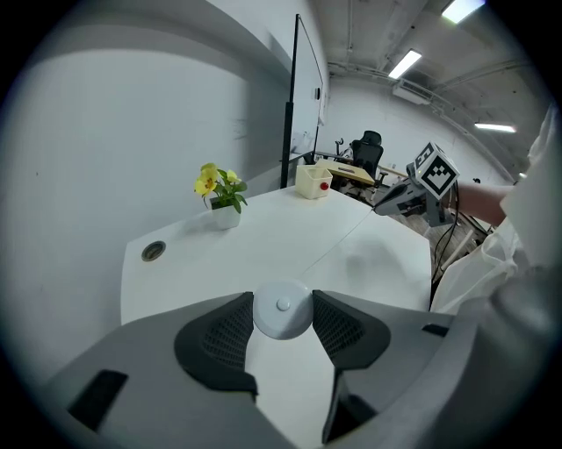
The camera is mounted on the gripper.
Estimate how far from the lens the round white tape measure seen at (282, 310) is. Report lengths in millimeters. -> 87 millimeters.
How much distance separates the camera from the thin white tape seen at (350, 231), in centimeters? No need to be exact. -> 36 centimeters.
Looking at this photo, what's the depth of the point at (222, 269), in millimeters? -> 237 millimeters.
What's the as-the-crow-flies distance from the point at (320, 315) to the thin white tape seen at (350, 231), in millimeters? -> 337 millimeters.
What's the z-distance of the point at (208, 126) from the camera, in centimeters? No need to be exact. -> 49 centimeters.
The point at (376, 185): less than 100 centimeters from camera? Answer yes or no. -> No.
